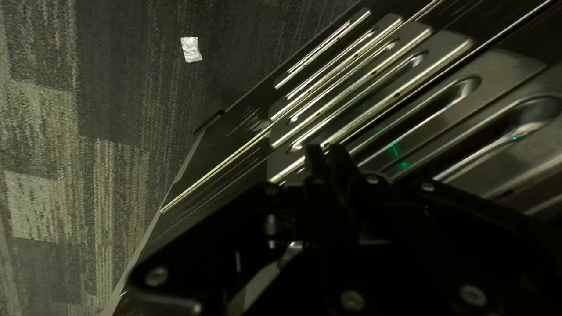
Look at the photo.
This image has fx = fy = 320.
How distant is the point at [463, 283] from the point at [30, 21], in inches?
about 57.6 inches

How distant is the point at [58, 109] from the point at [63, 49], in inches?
about 9.6 inches

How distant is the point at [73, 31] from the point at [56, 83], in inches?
about 8.7 inches

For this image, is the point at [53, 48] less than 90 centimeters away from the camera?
no

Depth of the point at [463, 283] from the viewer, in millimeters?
about 72 millimeters

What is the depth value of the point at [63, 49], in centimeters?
about 115.2 centimeters

